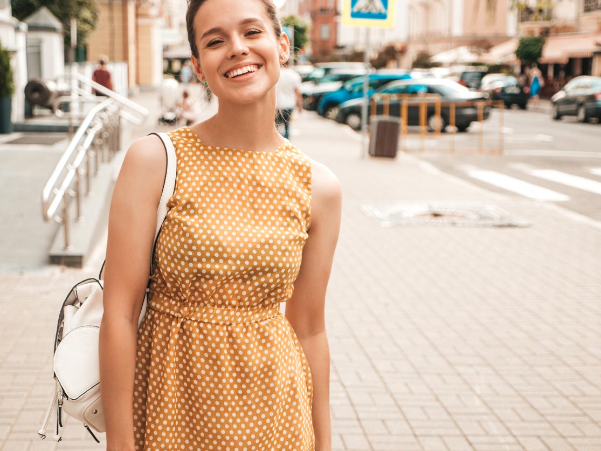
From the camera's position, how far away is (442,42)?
6723 centimetres

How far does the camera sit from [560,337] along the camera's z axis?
555cm

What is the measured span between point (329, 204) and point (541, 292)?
508 cm

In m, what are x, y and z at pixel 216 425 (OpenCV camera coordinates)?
(-0.19, 0.46, 1.86)

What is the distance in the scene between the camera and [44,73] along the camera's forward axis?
21.0 meters

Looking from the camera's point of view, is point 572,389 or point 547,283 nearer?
point 572,389

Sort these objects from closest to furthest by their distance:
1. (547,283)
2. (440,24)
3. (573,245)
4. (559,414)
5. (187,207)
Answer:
(187,207)
(559,414)
(547,283)
(573,245)
(440,24)

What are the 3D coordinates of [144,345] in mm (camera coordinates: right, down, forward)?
(-362, 278, 1887)

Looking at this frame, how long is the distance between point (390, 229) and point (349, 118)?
593 inches

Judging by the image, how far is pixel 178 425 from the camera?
6.16 feet

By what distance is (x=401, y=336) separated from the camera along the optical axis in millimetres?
5511

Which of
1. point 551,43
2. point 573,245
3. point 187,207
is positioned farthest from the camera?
point 551,43

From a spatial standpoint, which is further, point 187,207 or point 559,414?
point 559,414

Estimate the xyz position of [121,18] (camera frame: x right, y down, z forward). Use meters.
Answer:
(-8.87, -10.21, 40.25)

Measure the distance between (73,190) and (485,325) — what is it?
18.1ft

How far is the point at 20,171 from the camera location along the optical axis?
10251 mm

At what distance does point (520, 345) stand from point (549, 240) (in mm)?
3540

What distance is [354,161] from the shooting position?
51.1 ft

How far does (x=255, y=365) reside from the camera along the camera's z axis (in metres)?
1.86

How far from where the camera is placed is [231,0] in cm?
187

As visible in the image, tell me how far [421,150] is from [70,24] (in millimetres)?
16145

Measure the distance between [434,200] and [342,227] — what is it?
7.91ft

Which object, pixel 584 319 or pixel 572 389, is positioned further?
pixel 584 319
